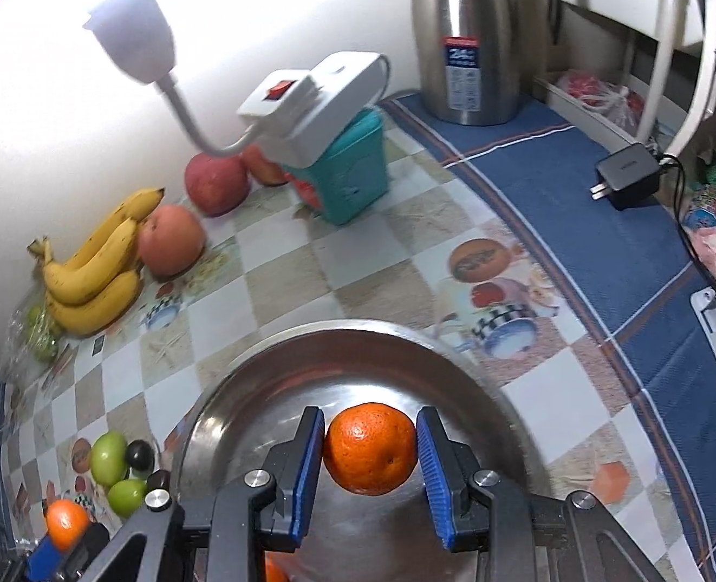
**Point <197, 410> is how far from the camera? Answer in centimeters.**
about 20.0 cm

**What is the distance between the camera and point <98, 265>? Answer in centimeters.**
about 28.1 cm

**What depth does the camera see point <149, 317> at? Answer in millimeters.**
about 298 mm

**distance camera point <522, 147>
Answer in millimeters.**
about 318 mm

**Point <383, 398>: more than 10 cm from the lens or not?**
yes

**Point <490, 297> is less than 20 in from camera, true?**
yes

